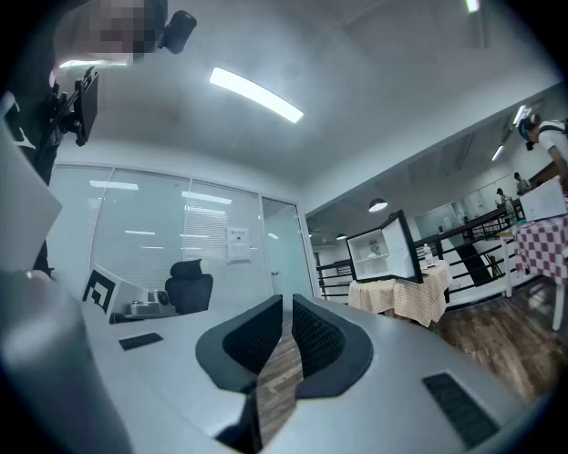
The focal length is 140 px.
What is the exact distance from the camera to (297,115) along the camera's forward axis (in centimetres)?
155.4

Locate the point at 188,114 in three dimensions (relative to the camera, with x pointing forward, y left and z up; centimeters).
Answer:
(150.9, 145.6, 171.5)

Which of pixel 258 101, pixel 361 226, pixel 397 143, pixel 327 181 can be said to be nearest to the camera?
pixel 258 101

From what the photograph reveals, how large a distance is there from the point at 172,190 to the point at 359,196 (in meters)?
4.39

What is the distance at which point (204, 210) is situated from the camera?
1.70 meters

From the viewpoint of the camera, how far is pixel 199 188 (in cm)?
173.6

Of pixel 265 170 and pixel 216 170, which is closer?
pixel 216 170

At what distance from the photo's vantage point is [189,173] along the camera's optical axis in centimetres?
171.0

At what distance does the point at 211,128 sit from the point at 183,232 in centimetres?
173.3

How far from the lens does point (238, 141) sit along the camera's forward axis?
2.20 meters

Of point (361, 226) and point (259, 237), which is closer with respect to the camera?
point (259, 237)

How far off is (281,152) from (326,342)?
9.896 feet

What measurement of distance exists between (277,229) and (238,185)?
102.7 cm

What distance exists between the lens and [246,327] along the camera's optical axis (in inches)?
2.49

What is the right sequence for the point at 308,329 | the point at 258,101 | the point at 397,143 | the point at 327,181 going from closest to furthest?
the point at 308,329 < the point at 258,101 < the point at 397,143 < the point at 327,181

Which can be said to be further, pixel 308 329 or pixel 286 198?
pixel 286 198

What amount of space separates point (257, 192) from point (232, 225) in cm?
78.0

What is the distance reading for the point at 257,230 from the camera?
212.4cm

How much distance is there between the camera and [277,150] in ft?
8.23

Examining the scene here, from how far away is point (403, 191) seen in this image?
320.2cm

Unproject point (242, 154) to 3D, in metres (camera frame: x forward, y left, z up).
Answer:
(2.428, 0.807, 1.395)

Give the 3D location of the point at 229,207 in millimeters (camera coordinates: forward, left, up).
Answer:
(1942, 802, 288)

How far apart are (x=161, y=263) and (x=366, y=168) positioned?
3178 millimetres
